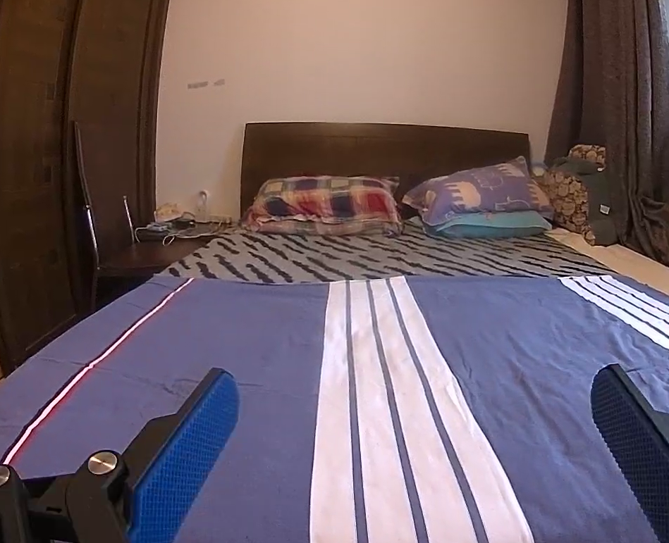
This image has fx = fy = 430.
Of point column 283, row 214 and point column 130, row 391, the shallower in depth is point column 130, row 391.
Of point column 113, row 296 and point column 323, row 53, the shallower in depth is point column 113, row 296.
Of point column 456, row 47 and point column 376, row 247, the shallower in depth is point column 376, row 247.
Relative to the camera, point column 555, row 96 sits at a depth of 7 ft.
